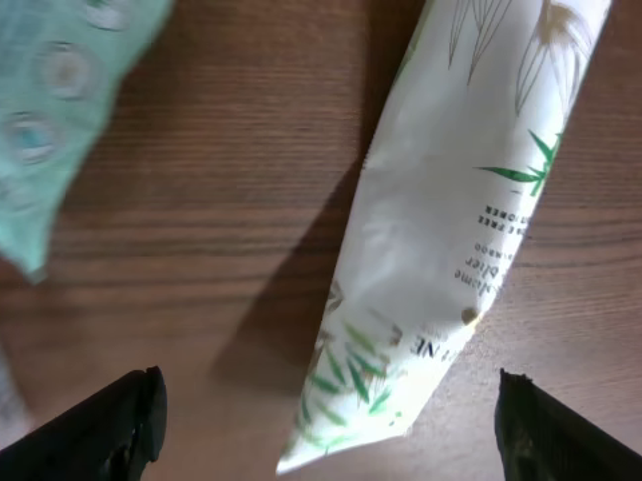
Input: Does the extended centerline of the gripper come within 0.04 m of the green packet at (11, 66)? Answer yes or no.
Output: no
Input: Give me the side offset to the white packet at (487, 84), measured from the fingertips. Answer in a sentence.
Output: Relative to the jaws, the side-to-side position of the white packet at (487, 84) is 0.049 m right.
Input: How far is the white packet at (487, 84) displaced vertically from the end effector's aim, in the end effector frame? Answer in a sentence.
Output: In the wrist camera image, the vertical offset of the white packet at (487, 84) from the gripper's pointing line is 0.060 m up.
